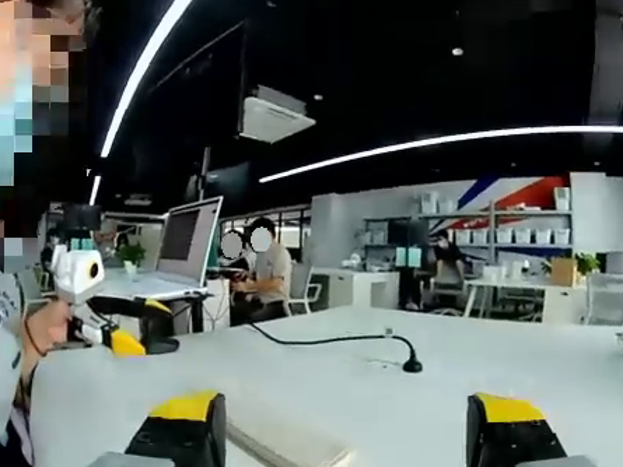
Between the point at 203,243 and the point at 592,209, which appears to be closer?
the point at 203,243

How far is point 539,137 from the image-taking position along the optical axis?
345.3 cm

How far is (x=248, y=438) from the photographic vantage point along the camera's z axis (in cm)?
24.7

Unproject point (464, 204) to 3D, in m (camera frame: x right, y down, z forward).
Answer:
(2.760, -0.582, 4.884)

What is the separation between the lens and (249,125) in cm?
341.1

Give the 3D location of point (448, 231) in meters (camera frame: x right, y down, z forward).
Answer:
(2.413, -0.075, 4.840)

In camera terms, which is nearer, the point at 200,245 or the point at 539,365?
the point at 539,365

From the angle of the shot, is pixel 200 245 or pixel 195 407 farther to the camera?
pixel 200 245

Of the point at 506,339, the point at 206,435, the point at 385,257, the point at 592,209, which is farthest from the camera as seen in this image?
the point at 385,257

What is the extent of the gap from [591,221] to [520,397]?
4.88 meters

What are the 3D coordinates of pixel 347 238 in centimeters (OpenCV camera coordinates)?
(72.9, 9.6, 592.2)

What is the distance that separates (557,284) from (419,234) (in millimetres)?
2170

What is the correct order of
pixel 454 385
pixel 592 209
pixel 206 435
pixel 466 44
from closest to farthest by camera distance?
pixel 206 435 → pixel 454 385 → pixel 466 44 → pixel 592 209

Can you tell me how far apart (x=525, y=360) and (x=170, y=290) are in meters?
0.83

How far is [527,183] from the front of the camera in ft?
13.30

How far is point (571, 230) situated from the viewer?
10.801 feet

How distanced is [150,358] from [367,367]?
1.450 ft

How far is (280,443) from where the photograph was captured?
0.774 feet

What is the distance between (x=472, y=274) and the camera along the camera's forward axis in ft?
14.14

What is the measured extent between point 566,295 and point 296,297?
250.3 centimetres

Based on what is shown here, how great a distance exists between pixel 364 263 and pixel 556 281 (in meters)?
3.27

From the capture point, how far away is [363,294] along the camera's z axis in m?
3.63

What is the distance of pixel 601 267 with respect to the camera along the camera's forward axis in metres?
1.87
